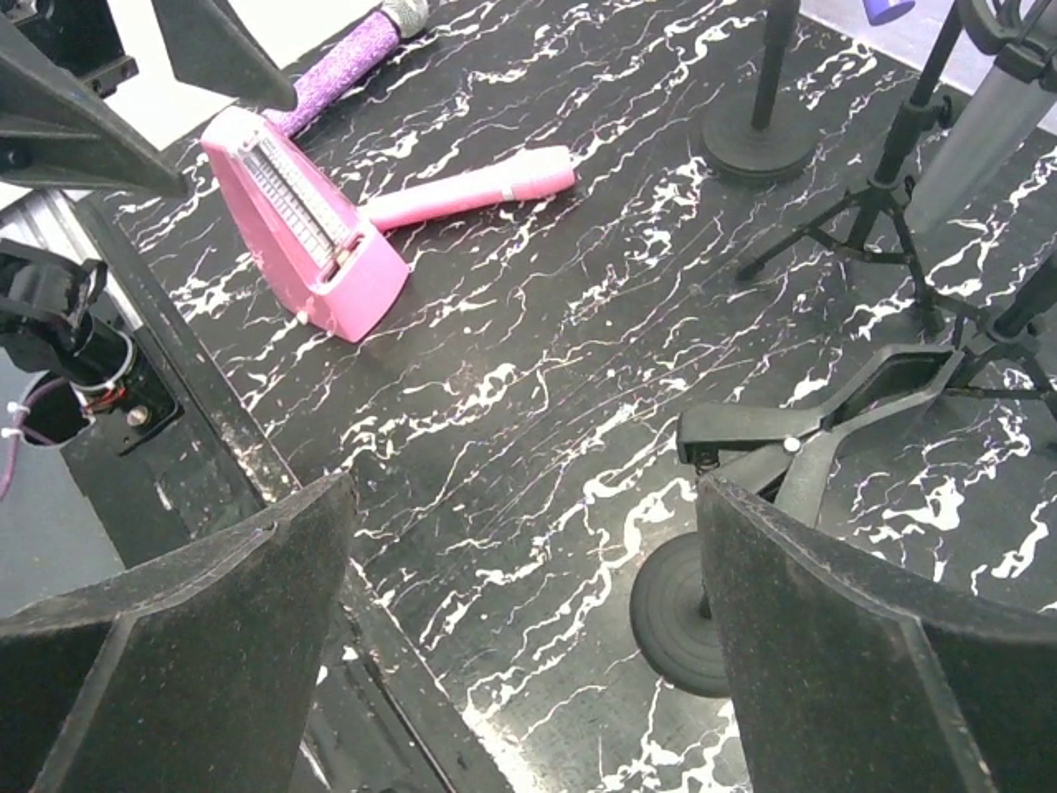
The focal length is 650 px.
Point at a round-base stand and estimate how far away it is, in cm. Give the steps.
Position in the image: (750, 156)
Edge pixels: (702, 136), (820, 136)
Span in pixels = 820 - 702 = 118 px
Physical span ≈ 10.6 cm
Depth = focal length · physical span / span in pixels = 650 · 10.6 / 118 = 58.4 cm
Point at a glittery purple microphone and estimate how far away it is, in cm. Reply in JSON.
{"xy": [347, 70], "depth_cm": 73.2}
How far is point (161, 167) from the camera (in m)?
0.27
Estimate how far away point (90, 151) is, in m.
0.27
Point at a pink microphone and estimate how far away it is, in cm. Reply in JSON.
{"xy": [534, 174], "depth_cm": 60.4}
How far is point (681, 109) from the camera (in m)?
0.66
